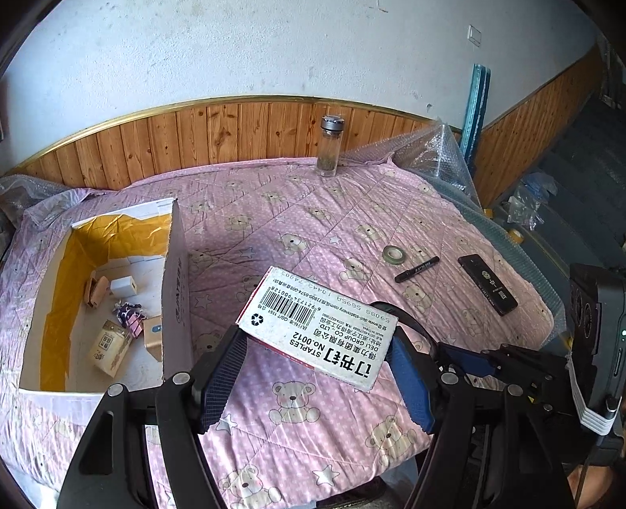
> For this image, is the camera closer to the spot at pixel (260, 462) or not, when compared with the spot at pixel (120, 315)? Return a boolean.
true
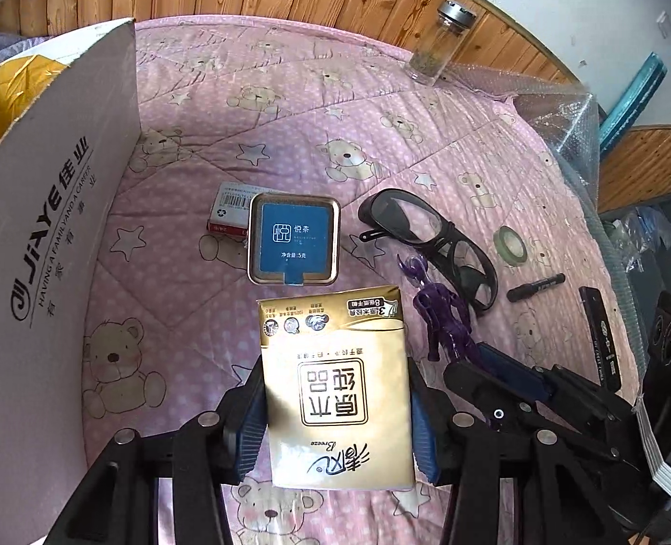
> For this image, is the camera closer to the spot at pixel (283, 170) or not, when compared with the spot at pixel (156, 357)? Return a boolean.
false
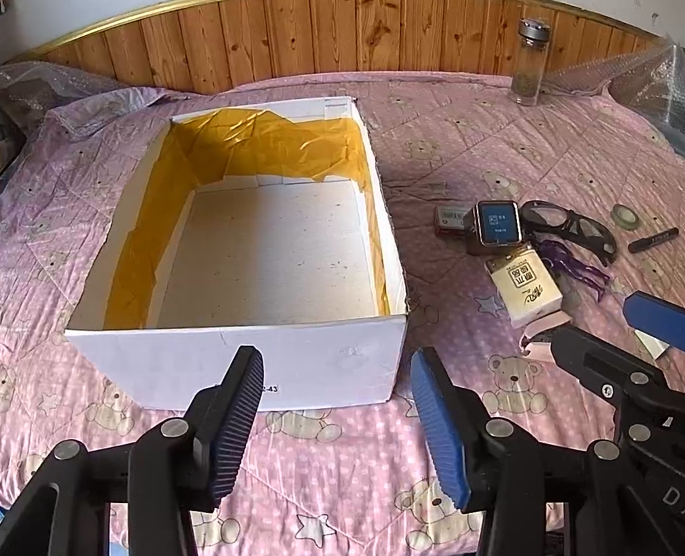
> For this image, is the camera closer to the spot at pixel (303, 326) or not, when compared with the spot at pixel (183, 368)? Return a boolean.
true
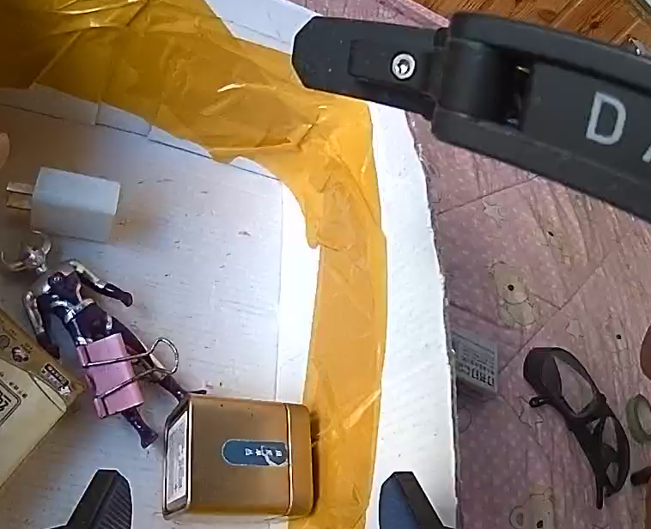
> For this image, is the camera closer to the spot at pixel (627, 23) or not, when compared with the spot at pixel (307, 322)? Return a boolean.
false
